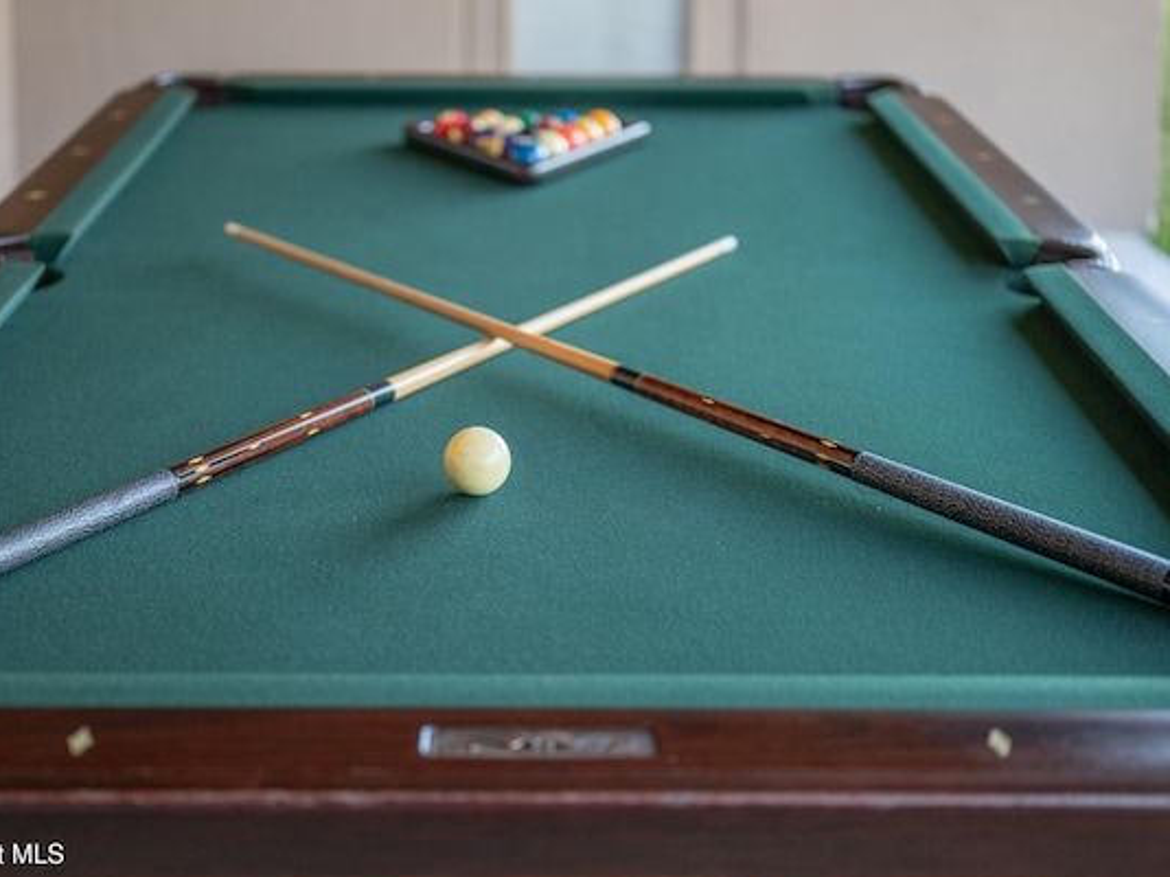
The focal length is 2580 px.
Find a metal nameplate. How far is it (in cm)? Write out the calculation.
Pixel: (535, 744)
Edge pixels: (419, 742), (658, 746)
Span in pixels = sqrt((658 - 419)^2 + (746 - 742)^2) = 239 px
Physical span: about 15.5 cm
Depth = focal length * physical span / span in pixels = 2580 * 15.5 / 239 = 167.3 cm
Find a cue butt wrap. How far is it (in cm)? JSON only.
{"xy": [18, 547], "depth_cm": 192.4}
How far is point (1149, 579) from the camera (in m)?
1.863
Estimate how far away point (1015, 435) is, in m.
2.208
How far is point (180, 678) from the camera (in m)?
1.742
